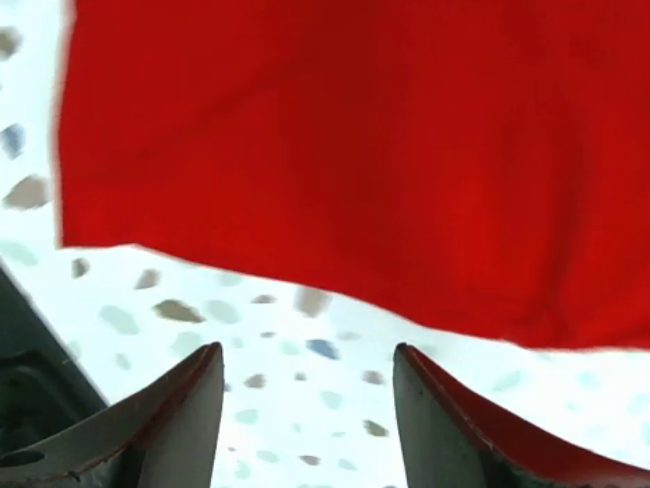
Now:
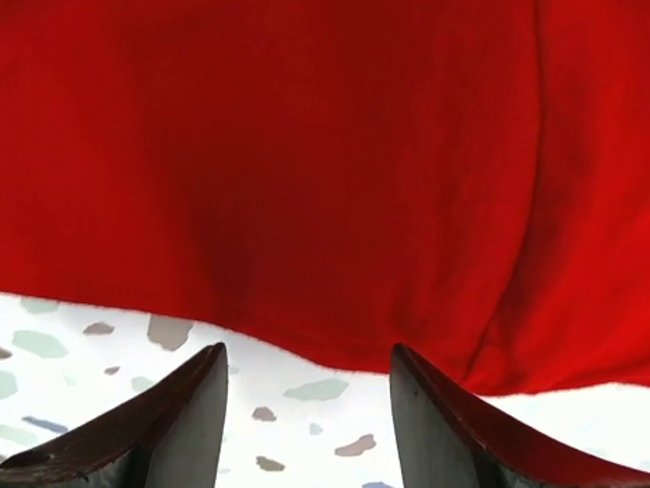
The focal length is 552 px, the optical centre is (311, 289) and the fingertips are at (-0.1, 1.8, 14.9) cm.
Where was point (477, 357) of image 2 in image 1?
[532, 319]
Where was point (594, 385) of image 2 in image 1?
[628, 347]
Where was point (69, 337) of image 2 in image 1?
[243, 306]
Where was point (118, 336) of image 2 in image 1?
[275, 305]
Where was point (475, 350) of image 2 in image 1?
[530, 314]
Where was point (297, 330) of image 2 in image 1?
[403, 297]
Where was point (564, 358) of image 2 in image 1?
[598, 322]
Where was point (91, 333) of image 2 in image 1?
[257, 302]
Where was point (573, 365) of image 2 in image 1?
[607, 328]
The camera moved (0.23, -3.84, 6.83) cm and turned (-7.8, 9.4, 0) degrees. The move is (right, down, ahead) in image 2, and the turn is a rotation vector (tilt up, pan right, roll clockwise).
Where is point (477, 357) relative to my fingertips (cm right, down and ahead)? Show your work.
Match in image 1: (532, 319)
Lens distortion: small
Corrected for the turn = (532, 319) rotated by (7.8, -9.4, 0) degrees = (433, 244)
Shift in y = 244 - 357 = -113 px
Pixels from centre = 244 - 289 = -45 px
Depth = (focal length * move down - pixels from centre * move ahead) / shift = (552 * (-3.84) - (-45) * 6.83) / (-113) = (-2119.68 - (-307.35)) / (-113) = -1812.33 / (-113) = 16.0 cm
Right of the camera = (x - centre x) * depth / focal length = (477 - 311) * 16.0 / 552 = 4.8 cm
Down from the camera = (y - centre y) * depth / focal length = (357 - 289) * 16.0 / 552 = 2.0 cm
From the fingertips = (right, down, depth) - fingertips = (4.8, 2.0, 16.0) - (-0.1, 1.8, 14.9) = (4.9, 0.2, 1.1) cm
Between the fingers? maybe
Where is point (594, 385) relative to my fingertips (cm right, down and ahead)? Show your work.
Match in image 1: (628, 347)
Lens distortion: small
Corrected for the turn = (628, 347) rotated by (7.8, -9.4, 0) degrees = (516, 270)
Shift in y = 270 - 385 = -115 px
Pixels from centre = 270 - 289 = -19 px
Depth = (focal length * move down - pixels from centre * move ahead) / shift = (552 * (-3.84) - (-19) * 6.83) / (-115) = (-2119.68 - (-129.77)) / (-115) = -1989.91 / (-115) = 17.3 cm
Right of the camera = (x - centre x) * depth / focal length = (594 - 311) * 17.3 / 552 = 8.9 cm
Down from the camera = (y - centre y) * depth / focal length = (385 - 289) * 17.3 / 552 = 3.0 cm
From the fingertips = (right, down, depth) - fingertips = (8.9, 3.0, 17.3) - (-0.1, 1.8, 14.9) = (9.0, 1.2, 2.4) cm
Between the fingers? no
